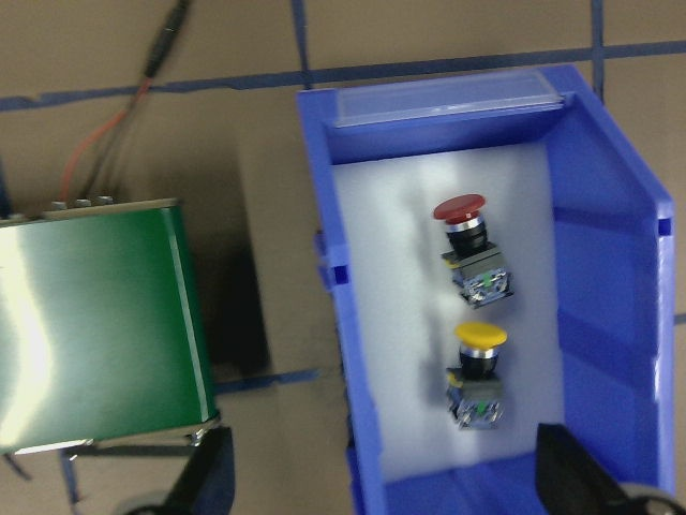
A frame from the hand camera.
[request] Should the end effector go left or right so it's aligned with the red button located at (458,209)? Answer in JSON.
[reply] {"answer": "right"}
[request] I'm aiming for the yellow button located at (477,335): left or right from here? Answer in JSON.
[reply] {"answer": "right"}
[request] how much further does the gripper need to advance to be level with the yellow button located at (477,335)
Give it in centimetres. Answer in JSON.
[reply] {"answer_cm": 24.0}
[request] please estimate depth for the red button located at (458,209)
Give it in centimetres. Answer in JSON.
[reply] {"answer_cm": 38.0}
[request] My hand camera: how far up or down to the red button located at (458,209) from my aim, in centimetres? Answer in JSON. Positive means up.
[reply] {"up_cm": 6.9}
